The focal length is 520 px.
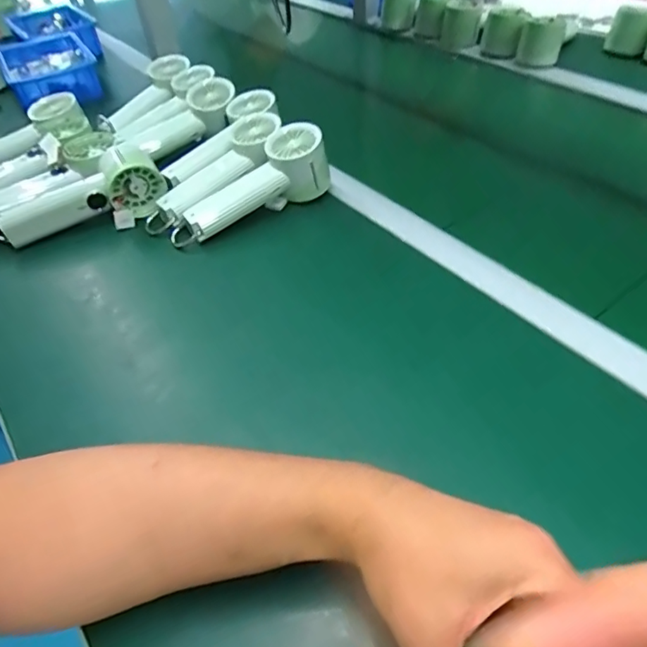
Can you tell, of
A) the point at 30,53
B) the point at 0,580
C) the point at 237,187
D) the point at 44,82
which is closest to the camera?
the point at 0,580

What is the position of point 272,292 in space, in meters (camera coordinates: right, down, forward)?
(-0.065, -0.039, 0.662)

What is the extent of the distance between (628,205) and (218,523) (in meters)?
0.98

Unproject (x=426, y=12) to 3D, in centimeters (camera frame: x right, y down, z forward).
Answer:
(18.6, -56.5, 93.9)

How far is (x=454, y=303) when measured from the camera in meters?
0.65

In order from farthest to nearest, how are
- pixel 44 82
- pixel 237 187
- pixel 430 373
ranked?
pixel 44 82
pixel 430 373
pixel 237 187

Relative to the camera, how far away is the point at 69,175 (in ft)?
1.95

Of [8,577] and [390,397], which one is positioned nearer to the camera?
[8,577]

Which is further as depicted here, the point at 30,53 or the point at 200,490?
the point at 30,53

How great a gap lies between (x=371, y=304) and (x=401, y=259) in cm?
7.7

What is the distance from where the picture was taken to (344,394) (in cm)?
72.9

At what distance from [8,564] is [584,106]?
1.00 meters

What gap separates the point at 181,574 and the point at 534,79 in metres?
0.90

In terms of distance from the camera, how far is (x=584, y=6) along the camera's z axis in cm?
115.5

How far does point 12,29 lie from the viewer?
0.98 meters

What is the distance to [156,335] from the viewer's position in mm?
626

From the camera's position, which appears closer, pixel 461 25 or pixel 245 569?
pixel 245 569

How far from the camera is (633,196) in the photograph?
94.8cm

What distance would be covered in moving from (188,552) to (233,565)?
0.03 m

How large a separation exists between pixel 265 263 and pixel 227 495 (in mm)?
388

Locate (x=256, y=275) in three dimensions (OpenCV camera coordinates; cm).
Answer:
(-8.1, -5.8, 63.0)

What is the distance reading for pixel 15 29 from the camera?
0.97 metres

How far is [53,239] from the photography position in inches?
22.97
